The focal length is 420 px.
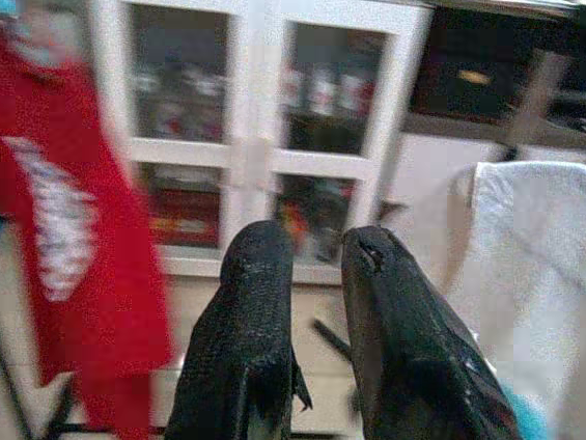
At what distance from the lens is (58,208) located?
1.478 feet

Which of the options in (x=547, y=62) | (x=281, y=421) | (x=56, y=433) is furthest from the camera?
(x=56, y=433)

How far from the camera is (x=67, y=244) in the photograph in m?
0.455

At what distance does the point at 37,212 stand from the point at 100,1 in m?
0.562

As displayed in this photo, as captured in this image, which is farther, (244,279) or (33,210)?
(33,210)

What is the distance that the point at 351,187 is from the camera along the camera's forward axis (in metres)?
1.087

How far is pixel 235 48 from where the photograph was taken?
88.1 cm

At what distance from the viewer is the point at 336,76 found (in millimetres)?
959

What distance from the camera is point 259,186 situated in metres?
1.034

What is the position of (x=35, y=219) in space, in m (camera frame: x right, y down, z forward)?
(-0.294, 0.000, 0.476)

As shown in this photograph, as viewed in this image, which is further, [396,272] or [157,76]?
[157,76]

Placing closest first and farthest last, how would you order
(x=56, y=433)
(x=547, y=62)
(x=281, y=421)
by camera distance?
(x=281, y=421)
(x=547, y=62)
(x=56, y=433)

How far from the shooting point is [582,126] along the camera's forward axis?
3.591 feet

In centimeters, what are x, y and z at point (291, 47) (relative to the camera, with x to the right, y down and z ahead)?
(-0.2, -37.2, 90.4)

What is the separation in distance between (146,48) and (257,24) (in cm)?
25.8

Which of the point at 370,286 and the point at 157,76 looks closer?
the point at 370,286

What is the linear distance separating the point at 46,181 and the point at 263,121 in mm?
578

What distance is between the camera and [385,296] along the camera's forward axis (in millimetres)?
70

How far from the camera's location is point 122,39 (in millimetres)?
866

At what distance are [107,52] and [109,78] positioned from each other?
5.3 centimetres

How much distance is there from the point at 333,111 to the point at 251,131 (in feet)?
0.652

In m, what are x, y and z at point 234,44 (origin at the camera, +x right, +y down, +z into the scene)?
(-0.122, -0.369, 0.878)

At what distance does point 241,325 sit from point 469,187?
0.311 metres
